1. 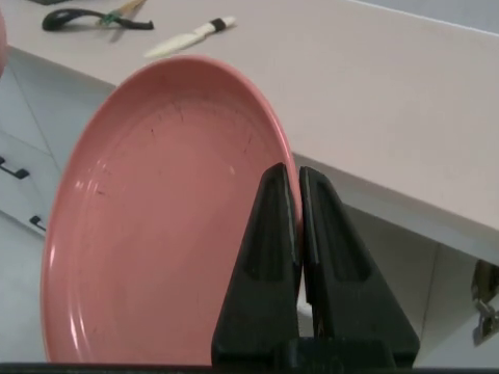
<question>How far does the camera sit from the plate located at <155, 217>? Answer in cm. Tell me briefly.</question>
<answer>Around 18.4 centimetres.</answer>
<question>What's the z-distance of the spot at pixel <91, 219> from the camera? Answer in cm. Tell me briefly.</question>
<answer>20.7 centimetres.</answer>
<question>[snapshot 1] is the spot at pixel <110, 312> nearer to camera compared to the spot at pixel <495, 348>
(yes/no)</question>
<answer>Yes.</answer>
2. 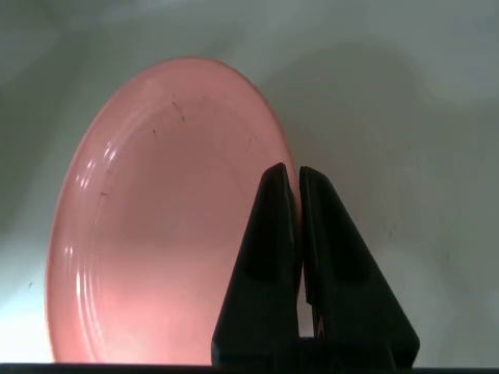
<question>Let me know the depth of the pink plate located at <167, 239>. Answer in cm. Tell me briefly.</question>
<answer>Roughly 17.8 centimetres.</answer>
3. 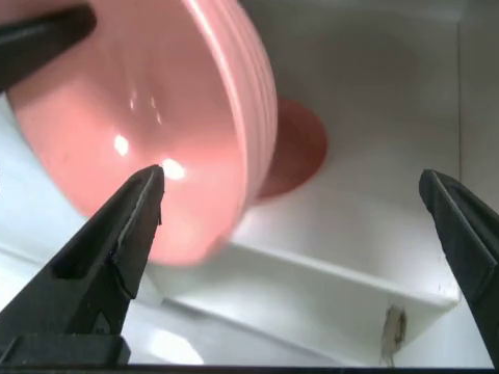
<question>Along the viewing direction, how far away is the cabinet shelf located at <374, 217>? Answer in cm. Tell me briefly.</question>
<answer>Maybe 34.8 centimetres.</answer>
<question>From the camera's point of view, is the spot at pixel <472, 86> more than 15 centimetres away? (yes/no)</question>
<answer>Yes.</answer>
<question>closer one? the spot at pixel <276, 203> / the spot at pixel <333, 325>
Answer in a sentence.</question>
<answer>I'd say the spot at pixel <276, 203>.</answer>
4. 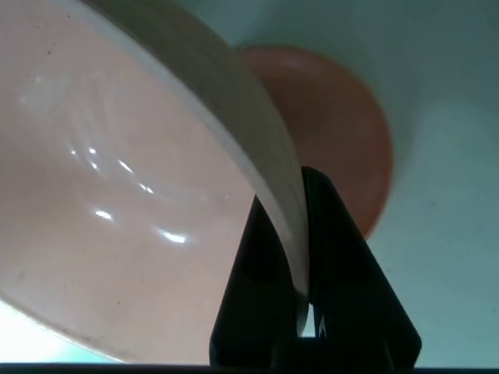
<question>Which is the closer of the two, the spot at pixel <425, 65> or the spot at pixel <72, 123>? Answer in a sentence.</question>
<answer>The nearer one is the spot at pixel <72, 123>.</answer>
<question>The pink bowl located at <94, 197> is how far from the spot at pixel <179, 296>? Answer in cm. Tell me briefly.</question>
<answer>6.4 centimetres or so.</answer>
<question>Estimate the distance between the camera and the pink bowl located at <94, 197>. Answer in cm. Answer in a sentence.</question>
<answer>It's roughly 17.0 centimetres from the lens.</answer>
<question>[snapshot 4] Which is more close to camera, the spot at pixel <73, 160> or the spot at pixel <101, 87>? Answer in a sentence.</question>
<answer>The spot at pixel <101, 87> sits closer.</answer>
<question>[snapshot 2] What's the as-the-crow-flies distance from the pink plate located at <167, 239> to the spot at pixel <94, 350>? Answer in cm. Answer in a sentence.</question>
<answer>The distance is about 7.2 centimetres.</answer>
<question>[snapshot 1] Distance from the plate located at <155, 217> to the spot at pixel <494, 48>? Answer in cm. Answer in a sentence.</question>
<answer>They're about 78.2 centimetres apart.</answer>
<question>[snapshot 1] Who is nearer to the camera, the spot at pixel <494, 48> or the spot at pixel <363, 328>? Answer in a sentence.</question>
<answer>The spot at pixel <363, 328> is closest.</answer>
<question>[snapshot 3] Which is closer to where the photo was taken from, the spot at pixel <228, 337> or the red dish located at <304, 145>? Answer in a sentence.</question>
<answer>Pretty sure it's the red dish located at <304, 145>.</answer>
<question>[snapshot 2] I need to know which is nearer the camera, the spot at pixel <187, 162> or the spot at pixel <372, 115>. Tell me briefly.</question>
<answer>The spot at pixel <187, 162>, it seems.</answer>
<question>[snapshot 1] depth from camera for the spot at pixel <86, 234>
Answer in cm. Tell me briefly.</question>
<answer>Maybe 20.6 centimetres.</answer>
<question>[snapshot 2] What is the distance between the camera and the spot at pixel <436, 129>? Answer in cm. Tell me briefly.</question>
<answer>Looks like 20.3 centimetres.</answer>
